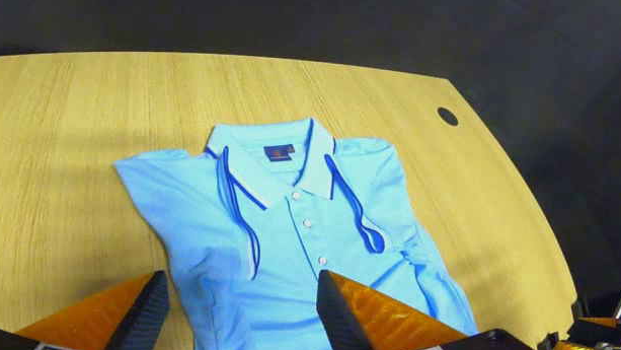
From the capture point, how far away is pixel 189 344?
23.5 cm

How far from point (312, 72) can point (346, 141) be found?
0.595 ft

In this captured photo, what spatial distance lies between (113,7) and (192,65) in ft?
0.53

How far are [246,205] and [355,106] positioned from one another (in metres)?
0.29

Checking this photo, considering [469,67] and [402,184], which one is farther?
[469,67]

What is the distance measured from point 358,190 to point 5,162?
0.42 metres

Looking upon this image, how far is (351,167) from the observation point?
0.42 metres

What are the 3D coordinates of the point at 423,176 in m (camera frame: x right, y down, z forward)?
(0.176, 0.005, 0.481)

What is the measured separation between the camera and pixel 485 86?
755 millimetres

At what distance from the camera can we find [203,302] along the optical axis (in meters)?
0.26

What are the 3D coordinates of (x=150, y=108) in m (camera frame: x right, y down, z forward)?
(-0.202, -0.095, 0.367)

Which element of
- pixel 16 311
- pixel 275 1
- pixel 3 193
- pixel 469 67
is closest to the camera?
pixel 16 311

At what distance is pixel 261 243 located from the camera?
31.9 cm

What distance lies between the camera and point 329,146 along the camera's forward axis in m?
0.43

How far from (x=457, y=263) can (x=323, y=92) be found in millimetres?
360

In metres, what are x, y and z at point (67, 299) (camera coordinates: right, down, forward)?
(-0.202, 0.134, 0.206)

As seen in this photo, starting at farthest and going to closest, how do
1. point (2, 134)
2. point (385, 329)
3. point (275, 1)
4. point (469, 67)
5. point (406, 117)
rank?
1. point (469, 67)
2. point (406, 117)
3. point (275, 1)
4. point (2, 134)
5. point (385, 329)

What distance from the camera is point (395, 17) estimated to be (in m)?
0.48

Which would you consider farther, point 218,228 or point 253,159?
point 253,159

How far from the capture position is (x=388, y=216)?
390 mm

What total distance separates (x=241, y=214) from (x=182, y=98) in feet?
0.67

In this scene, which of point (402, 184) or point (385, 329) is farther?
point (402, 184)

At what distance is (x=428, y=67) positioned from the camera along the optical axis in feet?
2.14
